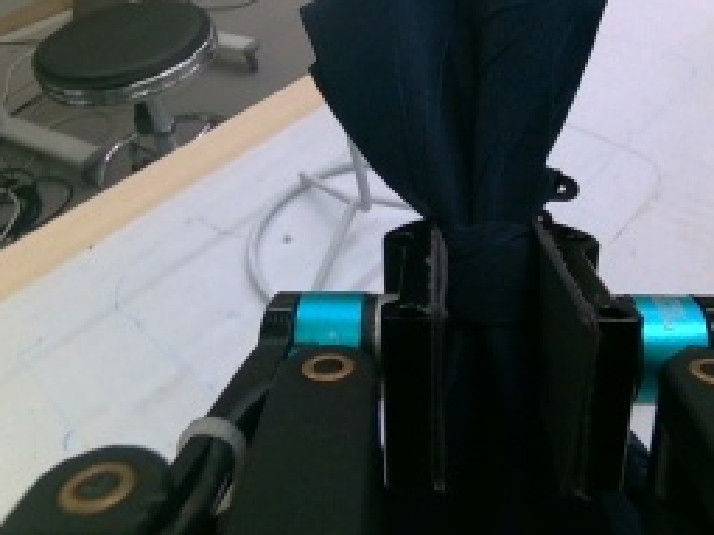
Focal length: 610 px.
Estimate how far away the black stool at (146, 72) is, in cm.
103.0
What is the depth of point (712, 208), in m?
0.35
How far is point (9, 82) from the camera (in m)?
1.86
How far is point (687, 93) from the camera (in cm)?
43.3
